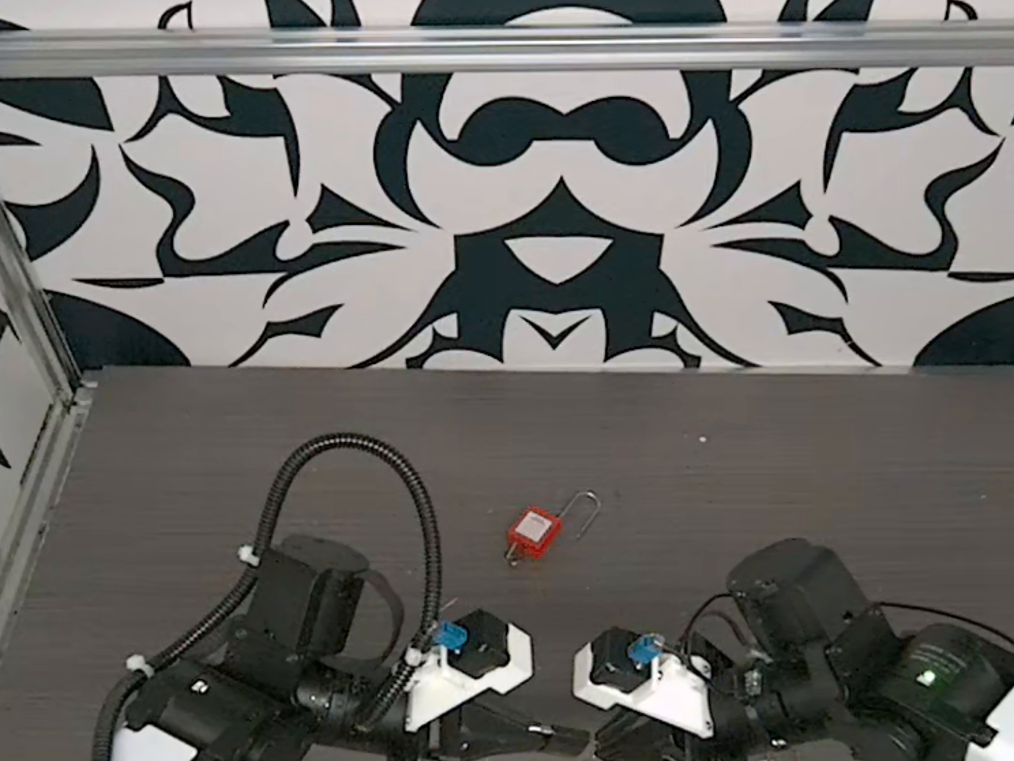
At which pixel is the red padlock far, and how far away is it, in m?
(536, 528), 1.081 m
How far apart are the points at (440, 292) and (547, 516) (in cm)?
30.3
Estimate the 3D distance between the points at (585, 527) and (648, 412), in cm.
21.1
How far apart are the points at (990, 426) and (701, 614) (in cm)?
72.5
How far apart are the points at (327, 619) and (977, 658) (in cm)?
37.3
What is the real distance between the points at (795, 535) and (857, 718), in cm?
11.6
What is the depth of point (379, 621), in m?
0.648
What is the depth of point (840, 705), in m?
0.580
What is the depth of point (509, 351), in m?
1.268
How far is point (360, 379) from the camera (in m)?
1.264
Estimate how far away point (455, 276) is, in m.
1.184
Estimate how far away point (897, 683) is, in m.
0.558
